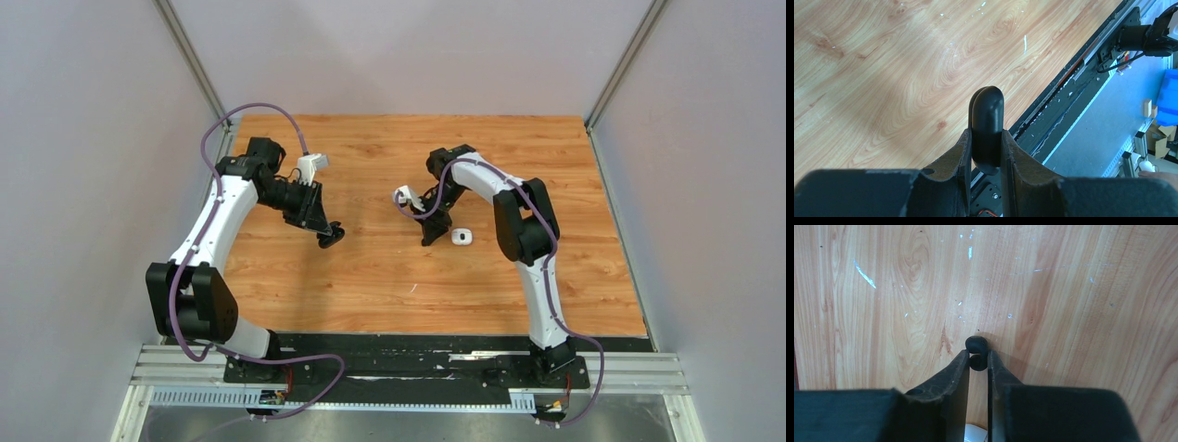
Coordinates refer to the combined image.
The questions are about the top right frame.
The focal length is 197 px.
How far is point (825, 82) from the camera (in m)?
0.22
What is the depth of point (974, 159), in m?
0.14
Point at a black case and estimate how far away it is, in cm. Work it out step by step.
Location: (986, 108)
Endpoints: (984, 173), (987, 86)
Span in the image = √((987 - 984)² + (173 - 86)²) = 87 px
Physical span ≈ 6.2 cm
Distance = focal length × physical span / span in the image = 197 × 6.2 / 87 = 14.0 cm
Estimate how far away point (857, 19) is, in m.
0.22
